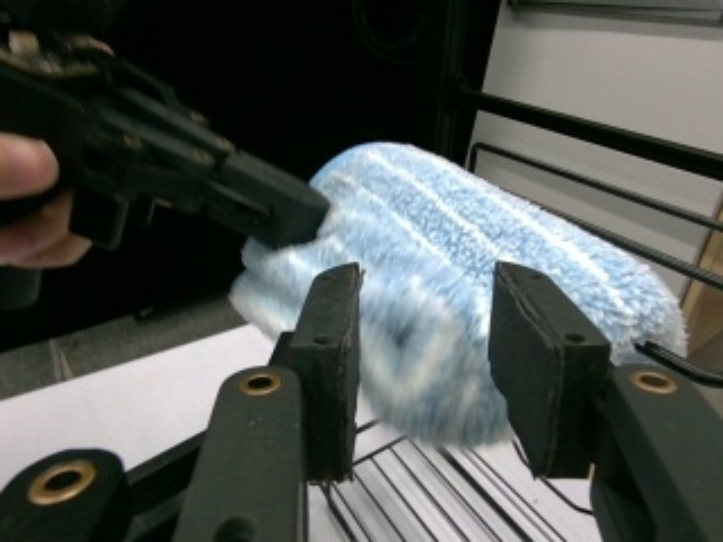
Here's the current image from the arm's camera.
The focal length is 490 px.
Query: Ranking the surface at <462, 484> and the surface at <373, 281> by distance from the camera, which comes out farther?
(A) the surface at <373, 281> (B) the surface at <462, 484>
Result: B
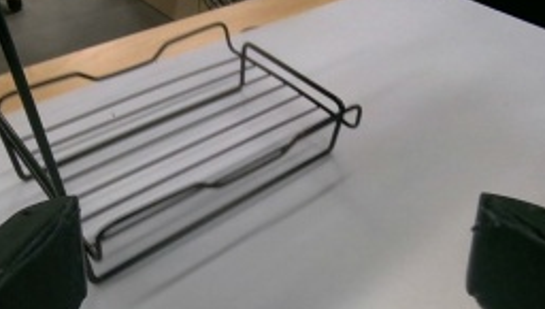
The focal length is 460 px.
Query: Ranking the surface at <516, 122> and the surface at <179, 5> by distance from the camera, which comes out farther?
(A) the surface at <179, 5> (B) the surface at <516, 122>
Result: A
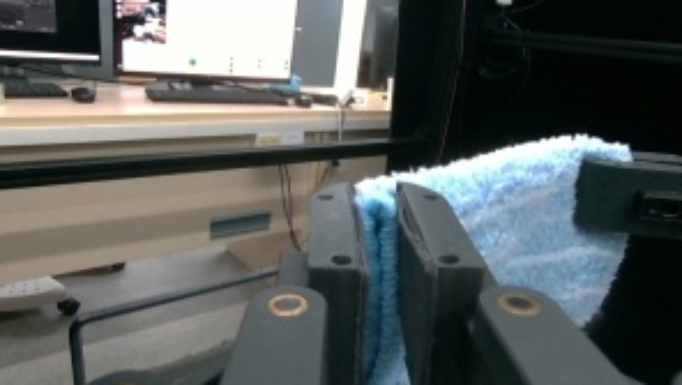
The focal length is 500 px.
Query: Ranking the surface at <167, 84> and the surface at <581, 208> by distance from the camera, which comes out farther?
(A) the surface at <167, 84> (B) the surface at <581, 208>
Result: A
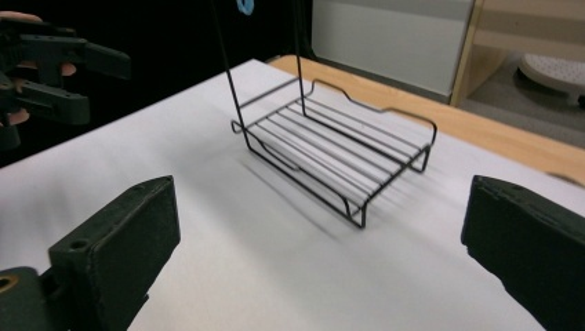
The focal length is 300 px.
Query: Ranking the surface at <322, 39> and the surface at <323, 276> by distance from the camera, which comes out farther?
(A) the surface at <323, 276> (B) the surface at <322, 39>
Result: B
